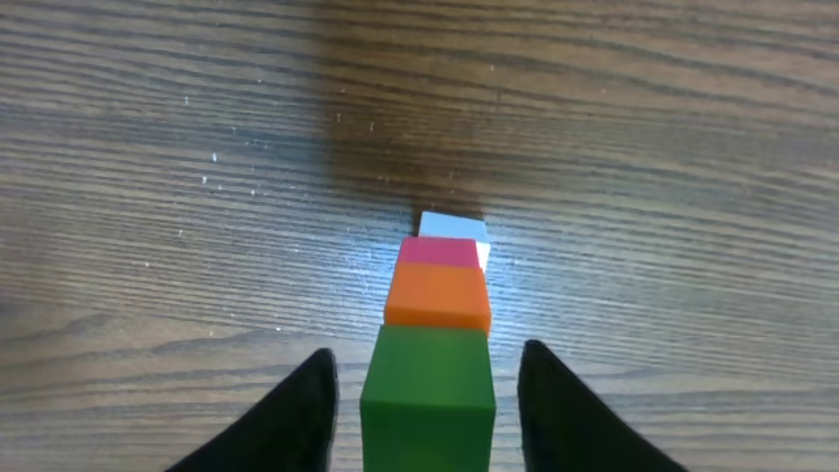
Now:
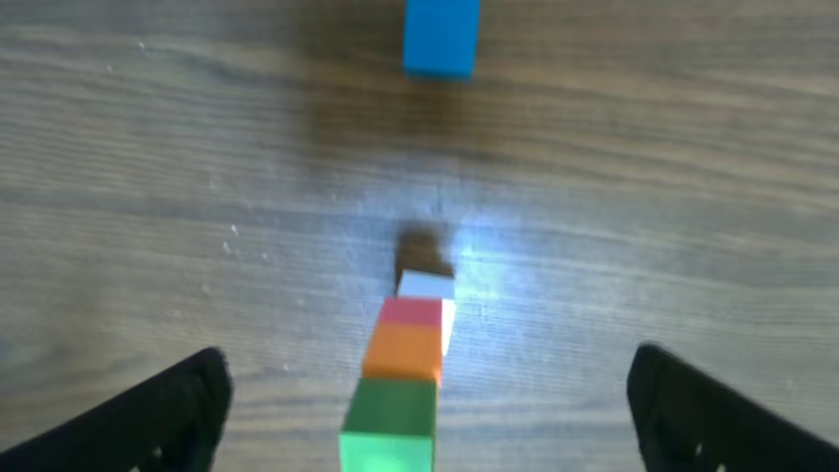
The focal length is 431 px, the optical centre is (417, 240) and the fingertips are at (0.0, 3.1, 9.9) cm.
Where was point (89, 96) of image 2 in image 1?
out of view
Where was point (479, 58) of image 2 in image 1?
out of view
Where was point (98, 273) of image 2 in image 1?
[45, 213]
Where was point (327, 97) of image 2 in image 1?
out of view
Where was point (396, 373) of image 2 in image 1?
[431, 319]
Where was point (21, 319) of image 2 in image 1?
out of view
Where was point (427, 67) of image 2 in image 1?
out of view
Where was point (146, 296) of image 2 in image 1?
[106, 242]
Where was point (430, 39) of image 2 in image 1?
out of view
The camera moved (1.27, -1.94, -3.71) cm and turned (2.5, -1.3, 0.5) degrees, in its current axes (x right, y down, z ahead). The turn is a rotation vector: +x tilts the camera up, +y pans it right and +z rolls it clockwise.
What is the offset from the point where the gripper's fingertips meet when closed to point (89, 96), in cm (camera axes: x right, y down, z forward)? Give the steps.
In image 1: out of view, so can't triangulate
Depth ≈ 20.0 cm
Right of the camera ≈ -15.4 cm
Down from the camera ≈ -6.8 cm
Offset = (right, down, depth) - fingertips = (-15.4, -6.8, 20.0) - (0.0, 3.1, 9.9) = (-15.4, -9.9, 10.1) cm
If I closed now, would that point be between the fingertips? no
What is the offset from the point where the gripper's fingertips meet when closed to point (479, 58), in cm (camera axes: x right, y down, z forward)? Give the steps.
In image 1: out of view, so can't triangulate
Depth ≈ 18.3 cm
Right of the camera = (x - centre x) * depth / focal length = (479 - 417) * 18.3 / 431 = 2.6 cm
Down from the camera = (y - centre y) * depth / focal length = (58 - 240) * 18.3 / 431 = -7.7 cm
Offset = (right, down, depth) - fingertips = (2.6, -7.7, 18.3) - (0.0, 3.1, 9.9) = (2.6, -10.8, 8.4) cm
If I closed now, would that point be between the fingertips? no
